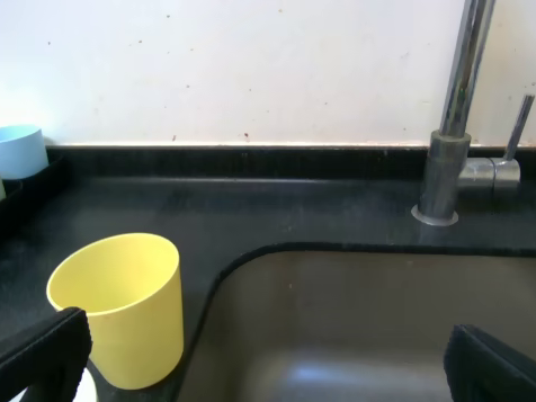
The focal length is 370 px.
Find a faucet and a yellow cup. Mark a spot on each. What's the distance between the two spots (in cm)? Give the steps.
Faucet: at (453, 172), depth ≈ 36.5 cm
Yellow cup: at (117, 280), depth ≈ 25.9 cm
Gap across the image ≈ 30.3 cm
Depth gap = 36.5 − 25.9 = 10.6 cm
Total distance = √(gap across the image² + depth gap²) = √(30.3² + 10.6²) = 32.1 cm
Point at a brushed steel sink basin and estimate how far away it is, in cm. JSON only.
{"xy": [330, 321], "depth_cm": 40.2}
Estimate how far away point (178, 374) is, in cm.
25.5
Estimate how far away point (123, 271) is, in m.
0.260
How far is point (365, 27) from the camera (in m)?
0.411
